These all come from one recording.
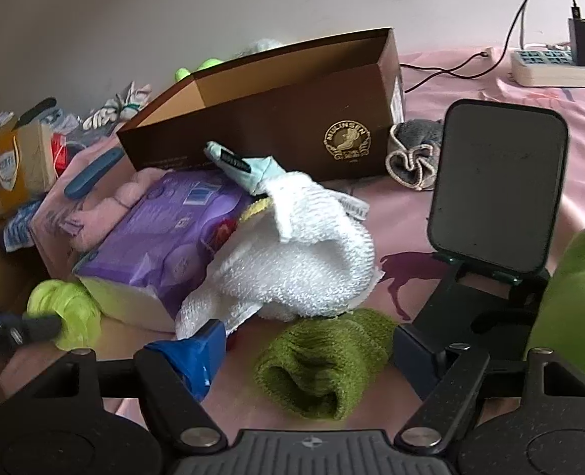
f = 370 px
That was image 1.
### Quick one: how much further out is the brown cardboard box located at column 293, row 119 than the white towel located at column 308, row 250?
roughly 15.4 cm

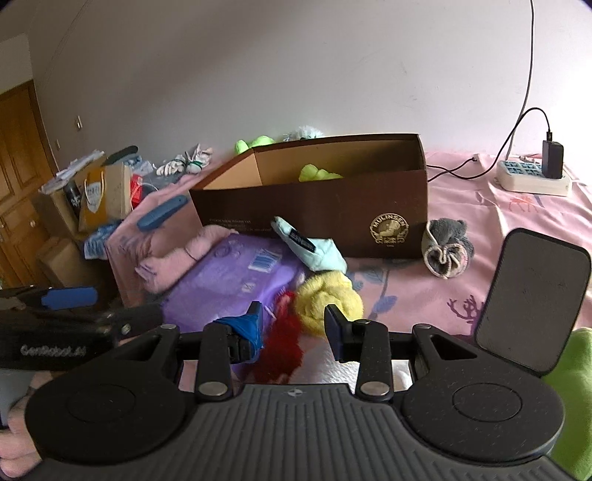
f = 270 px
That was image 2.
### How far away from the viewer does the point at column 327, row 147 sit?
roughly 47.3 cm

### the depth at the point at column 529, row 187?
roughly 36.3 cm

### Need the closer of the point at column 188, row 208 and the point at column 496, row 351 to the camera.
the point at column 496, row 351

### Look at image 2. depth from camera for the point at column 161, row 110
roughly 90.0 cm

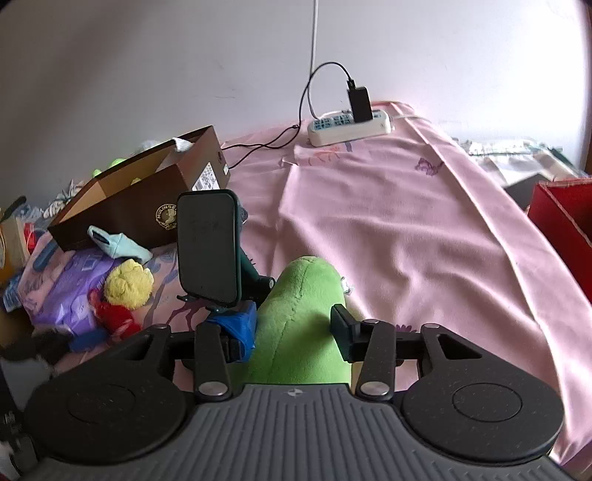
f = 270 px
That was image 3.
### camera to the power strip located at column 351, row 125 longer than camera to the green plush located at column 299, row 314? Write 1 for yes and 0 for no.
1

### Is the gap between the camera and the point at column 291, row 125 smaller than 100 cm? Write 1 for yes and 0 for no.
1

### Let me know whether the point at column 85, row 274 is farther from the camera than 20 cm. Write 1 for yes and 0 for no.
1

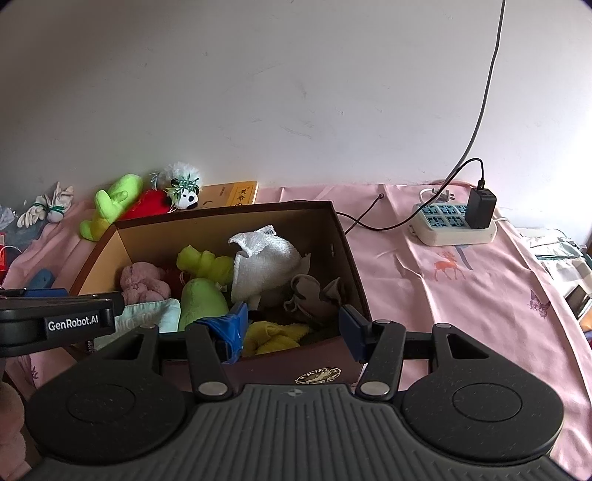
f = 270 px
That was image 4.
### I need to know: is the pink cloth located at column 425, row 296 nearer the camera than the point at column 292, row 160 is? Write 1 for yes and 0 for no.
1

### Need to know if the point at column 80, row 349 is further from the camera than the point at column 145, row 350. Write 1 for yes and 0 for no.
1

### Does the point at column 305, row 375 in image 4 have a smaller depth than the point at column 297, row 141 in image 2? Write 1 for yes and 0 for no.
1

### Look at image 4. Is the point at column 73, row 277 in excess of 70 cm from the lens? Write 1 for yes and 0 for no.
0

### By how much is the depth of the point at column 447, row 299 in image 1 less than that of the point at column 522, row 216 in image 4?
45.8 cm

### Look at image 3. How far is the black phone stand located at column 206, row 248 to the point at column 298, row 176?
roughly 27.3 cm

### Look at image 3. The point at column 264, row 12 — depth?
roughly 51.4 cm

